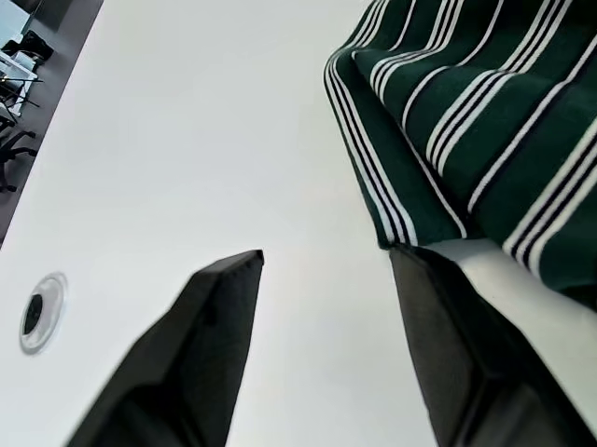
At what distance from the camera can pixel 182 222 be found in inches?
8.78

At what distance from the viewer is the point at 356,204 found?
0.159 meters

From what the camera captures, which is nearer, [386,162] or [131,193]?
[386,162]

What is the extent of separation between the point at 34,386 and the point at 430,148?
1.177ft

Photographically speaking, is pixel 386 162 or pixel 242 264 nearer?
pixel 242 264

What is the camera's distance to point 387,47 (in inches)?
6.98

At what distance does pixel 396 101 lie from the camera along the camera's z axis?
0.144 meters

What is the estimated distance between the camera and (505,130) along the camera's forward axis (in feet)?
0.348

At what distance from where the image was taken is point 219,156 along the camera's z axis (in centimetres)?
22.7

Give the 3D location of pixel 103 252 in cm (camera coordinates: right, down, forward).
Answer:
(-18.6, 1.2, 25.7)

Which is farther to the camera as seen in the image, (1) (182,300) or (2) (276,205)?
(2) (276,205)

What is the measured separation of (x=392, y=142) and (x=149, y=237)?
0.201 meters

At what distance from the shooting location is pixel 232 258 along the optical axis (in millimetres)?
88

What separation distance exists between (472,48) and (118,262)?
29.1cm

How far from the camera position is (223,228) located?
0.661 feet

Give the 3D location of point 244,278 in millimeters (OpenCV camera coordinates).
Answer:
(-18, 12, 83)

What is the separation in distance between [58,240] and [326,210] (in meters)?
0.312
